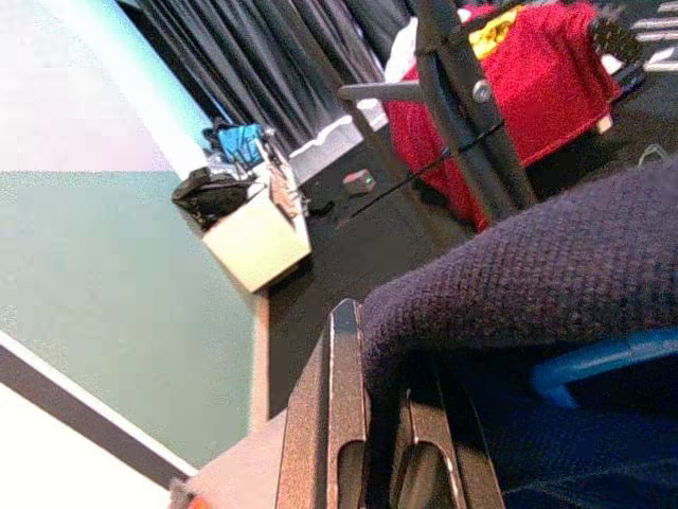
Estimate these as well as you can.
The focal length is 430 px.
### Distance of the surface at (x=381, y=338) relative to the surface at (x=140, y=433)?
approx 1088 millimeters

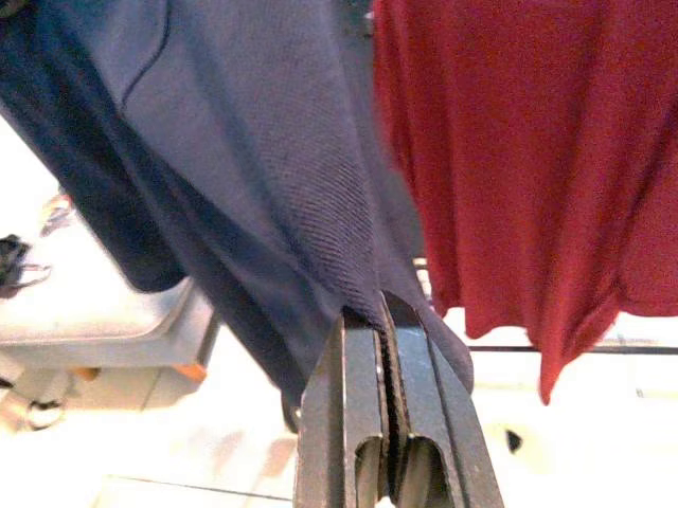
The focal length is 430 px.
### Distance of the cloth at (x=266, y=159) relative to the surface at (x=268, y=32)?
approx 30 millimeters

